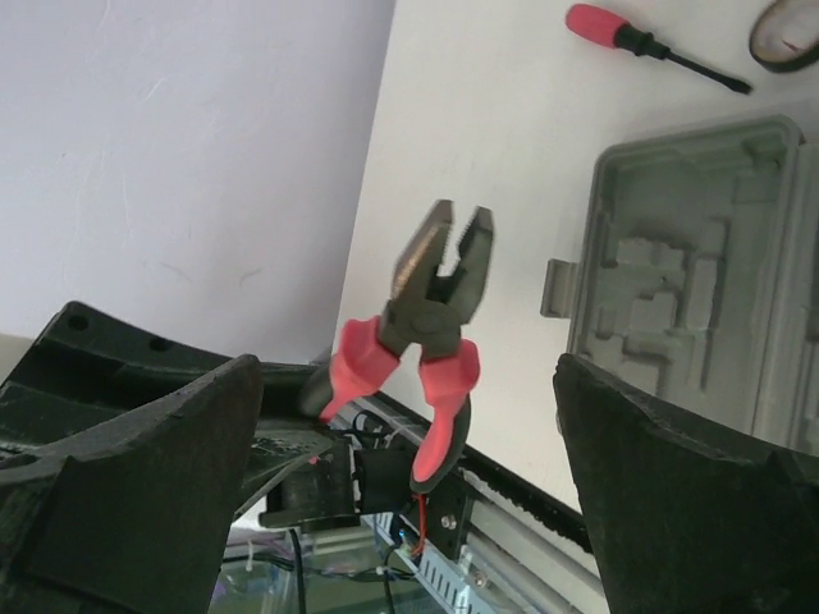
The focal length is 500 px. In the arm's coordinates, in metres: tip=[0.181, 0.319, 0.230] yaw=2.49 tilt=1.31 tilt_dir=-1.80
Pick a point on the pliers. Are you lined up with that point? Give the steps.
Pliers: at (428, 307)
Spot straight below the gripper: (741, 379)
Offset right in the picture ≈ 0.001 m
Offset up in the picture ≈ 0.017 m
Picture right, in the arm's axes = (cos(yaw), sin(yaw)) = (cos(2.49), sin(2.49)) = (-0.795, 0.606)
Picture up, in the arm's axes = (-sin(yaw), cos(yaw)) = (-0.606, -0.795)
Move = offset right × picture right + offset up × picture up = 0.001 × (-0.795, 0.606) + 0.017 × (-0.606, -0.795) = (-0.011, -0.013) m
Goal = tip + move = (0.181, 0.319) + (-0.011, -0.013) = (0.170, 0.306) m
Distance to move = √((-0.011)² + (-0.013)²) = 0.017 m
Lined up (within 0.02 m)? 0.017 < 0.02, so yes
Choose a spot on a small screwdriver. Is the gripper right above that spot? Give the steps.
Small screwdriver: at (590, 22)
Spot straight below the gripper: (741, 379)
Offset right in the picture ≈ -0.070 m
Offset up in the picture ≈ 0.266 m
Picture right, in the arm's axes = (cos(yaw), sin(yaw)) = (cos(2.49), sin(2.49)) = (-0.795, 0.606)
Picture up, in the arm's axes = (-sin(yaw), cos(yaw)) = (-0.606, -0.795)
Move = offset right × picture right + offset up × picture up = -0.070 × (-0.795, 0.606) + 0.266 × (-0.606, -0.795) = (-0.106, -0.254) m
Goal = tip + move = (0.181, 0.319) + (-0.106, -0.254) = (0.075, 0.065) m
Distance to move = √((-0.106)² + (-0.254)²) = 0.275 m
Lined up (within 0.02 m)? 0.275 ≥ 0.02, so no
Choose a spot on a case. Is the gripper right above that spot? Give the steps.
Case: at (689, 297)
Spot straight below the gripper: (741, 379)
Offset right in the picture ≈ -0.021 m
Offset up in the picture ≈ 0.048 m
Picture right, in the arm's axes = (cos(yaw), sin(yaw)) = (cos(2.49), sin(2.49)) = (-0.795, 0.606)
Picture up, in the arm's axes = (-sin(yaw), cos(yaw)) = (-0.606, -0.795)
Move = offset right × picture right + offset up × picture up = -0.021 × (-0.795, 0.606) + 0.048 × (-0.606, -0.795) = (-0.012, -0.051) m
Goal = tip + move = (0.181, 0.319) + (-0.012, -0.051) = (0.169, 0.268) m
Distance to move = √((-0.012)² + (-0.051)²) = 0.052 m
Lined up (within 0.02 m)? 0.052 ≥ 0.02, so no
